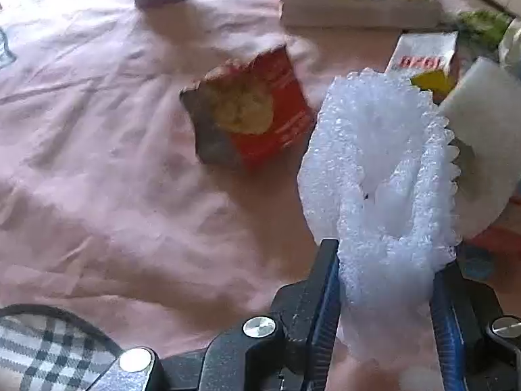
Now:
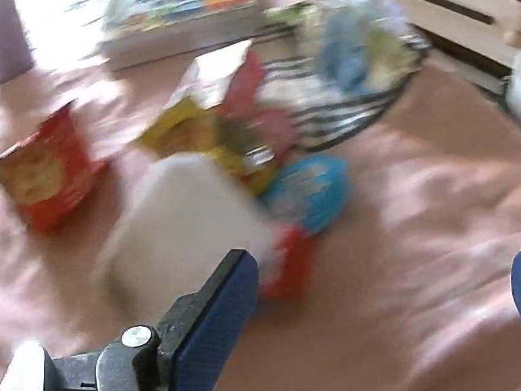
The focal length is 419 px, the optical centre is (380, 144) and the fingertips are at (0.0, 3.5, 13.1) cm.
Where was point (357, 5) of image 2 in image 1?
out of view
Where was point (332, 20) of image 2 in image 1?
out of view
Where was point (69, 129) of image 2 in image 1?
[287, 68]
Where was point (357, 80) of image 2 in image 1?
out of view
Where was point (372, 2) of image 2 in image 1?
out of view
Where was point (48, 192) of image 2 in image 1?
[258, 127]
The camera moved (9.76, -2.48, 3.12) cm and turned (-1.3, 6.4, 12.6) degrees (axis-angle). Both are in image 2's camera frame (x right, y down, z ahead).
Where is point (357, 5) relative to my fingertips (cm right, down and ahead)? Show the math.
Match in image 1: out of view, so can't triangulate
Depth by eye ~ 27.9 cm
Right of the camera ~ -1.6 cm
Down from the camera ~ -9.6 cm
Offset = (right, down, depth) - fingertips = (-1.6, -9.6, 27.9) - (0.0, 3.5, 13.1) = (-1.6, -13.1, 14.8) cm
Would the fingertips close on that exact spot? no
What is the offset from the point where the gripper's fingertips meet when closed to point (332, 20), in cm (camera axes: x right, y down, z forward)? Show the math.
Match in image 1: out of view, so can't triangulate
Depth by eye ~ 26.8 cm
Right of the camera ~ -3.2 cm
Down from the camera ~ -8.2 cm
Offset = (right, down, depth) - fingertips = (-3.2, -8.2, 26.8) - (0.0, 3.5, 13.1) = (-3.2, -11.7, 13.7) cm
Would the fingertips close on that exact spot? no
